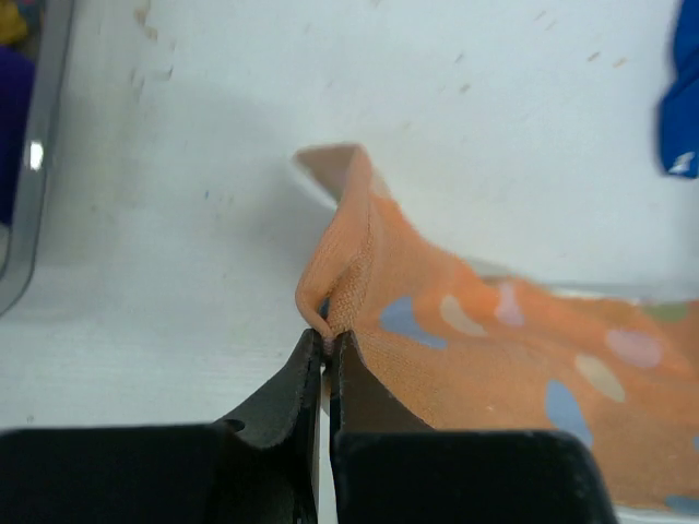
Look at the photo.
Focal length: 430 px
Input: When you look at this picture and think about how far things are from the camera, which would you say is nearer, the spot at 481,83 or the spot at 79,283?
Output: spot at 79,283
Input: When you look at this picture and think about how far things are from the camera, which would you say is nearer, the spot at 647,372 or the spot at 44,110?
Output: spot at 44,110
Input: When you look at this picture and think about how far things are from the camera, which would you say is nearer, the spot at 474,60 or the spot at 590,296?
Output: spot at 474,60
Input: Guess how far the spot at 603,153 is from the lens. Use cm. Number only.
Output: 44.7
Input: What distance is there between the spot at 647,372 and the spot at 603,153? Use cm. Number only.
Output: 22.6
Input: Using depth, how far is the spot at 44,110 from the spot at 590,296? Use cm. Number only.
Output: 50.2
